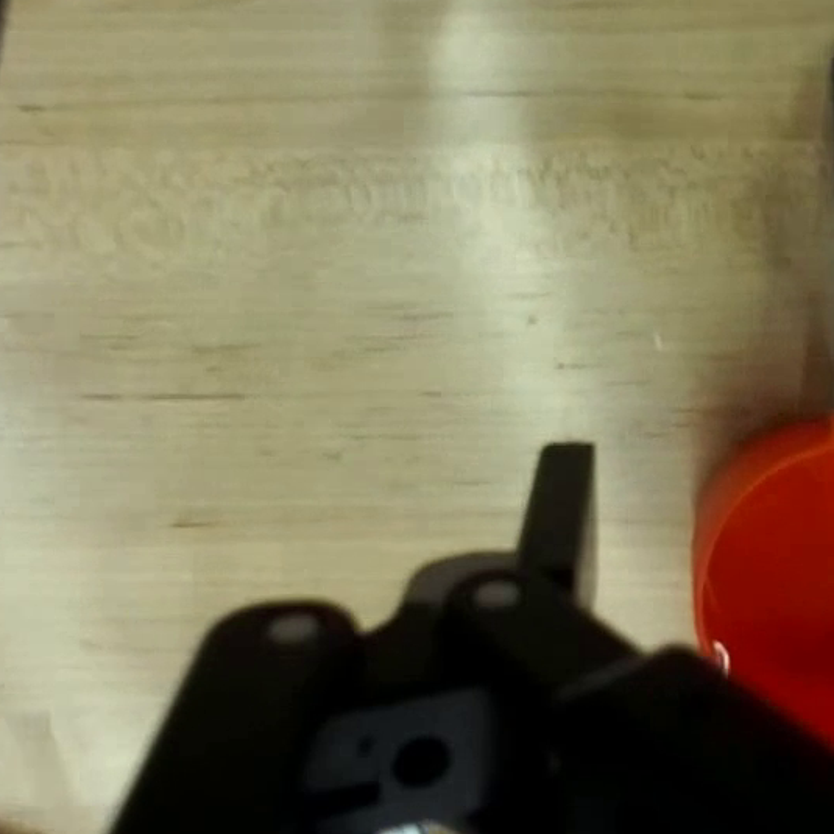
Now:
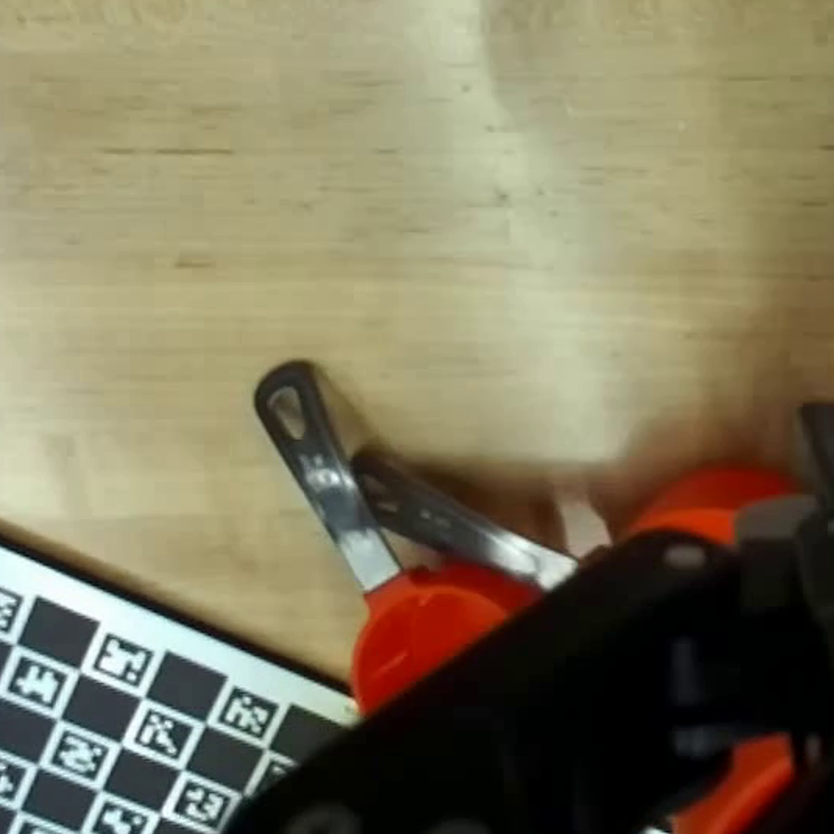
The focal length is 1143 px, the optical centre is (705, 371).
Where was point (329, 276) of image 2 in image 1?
[361, 535]
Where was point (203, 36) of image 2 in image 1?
[206, 265]
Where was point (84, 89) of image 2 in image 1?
[58, 327]
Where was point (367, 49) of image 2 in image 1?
[410, 278]
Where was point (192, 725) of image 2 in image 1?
out of view
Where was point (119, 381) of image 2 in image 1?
[102, 654]
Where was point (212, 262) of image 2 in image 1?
[217, 522]
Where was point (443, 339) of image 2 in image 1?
hidden
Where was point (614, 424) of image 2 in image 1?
hidden
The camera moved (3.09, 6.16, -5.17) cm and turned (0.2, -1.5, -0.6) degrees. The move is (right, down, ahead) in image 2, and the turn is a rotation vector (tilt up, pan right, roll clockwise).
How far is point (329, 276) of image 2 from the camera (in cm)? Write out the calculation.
Same point in image 1: (361, 535)
Lens distortion: small
With the camera's turn undone = (361, 535) rotated by (-0.2, 1.5, 0.6) degrees = (392, 534)
Shift in y = 534 - 276 = 258 px
Pixels from centre = 534 - 371 = 163 px
Depth = (focal length * move down - pixels from centre * move ahead) / shift = (1143 * 6.16 - 163 * (-5.17)) / 258 = (7040.88 - (-842.71)) / 258 = 7883.59 / 258 = 30.6 cm
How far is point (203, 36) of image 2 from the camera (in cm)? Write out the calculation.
Same point in image 1: (206, 265)
Lens distortion: small
With the camera's turn undone = (206, 265) rotated by (-0.2, 1.5, 0.6) degrees = (242, 265)
Shift in y = 265 - 36 = 229 px
Pixels from centre = 265 - 371 = -106 px
Depth = (focal length * move down - pixels from centre * move ahead) / shift = (1143 * 6.16 - (-106) * (-5.17)) / 229 = (7040.88 - 548.02) / 229 = 6492.86 / 229 = 28.4 cm
